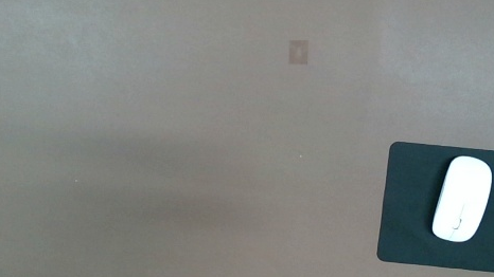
Q: So how long's the mouse at pixel 466,187?
A: Around 111 millimeters.
Q: How far does the mouse at pixel 466,187 lie from the point of view of this shot?
A: Around 514 millimeters.
Q: Do you know how wide the mouse at pixel 466,187 is?
A: Around 60 millimeters.
